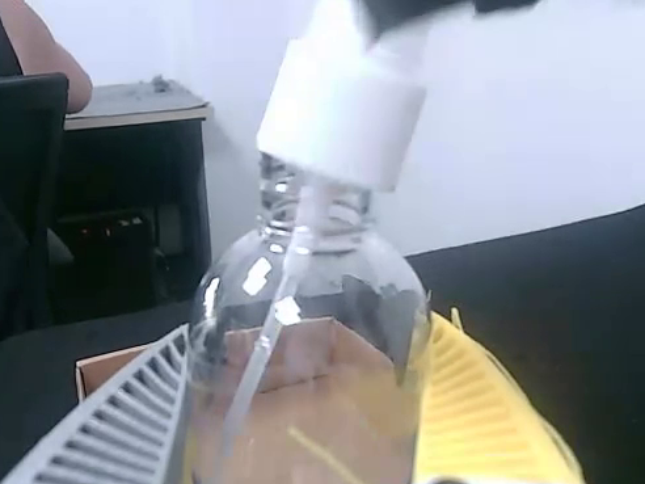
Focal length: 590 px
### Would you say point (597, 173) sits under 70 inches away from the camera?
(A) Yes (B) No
A

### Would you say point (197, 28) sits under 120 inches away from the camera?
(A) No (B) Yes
B

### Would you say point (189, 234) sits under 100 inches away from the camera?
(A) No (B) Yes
B

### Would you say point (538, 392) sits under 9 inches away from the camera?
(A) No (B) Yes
A

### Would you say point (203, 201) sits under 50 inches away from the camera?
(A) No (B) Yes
A

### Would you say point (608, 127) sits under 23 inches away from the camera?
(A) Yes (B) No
B

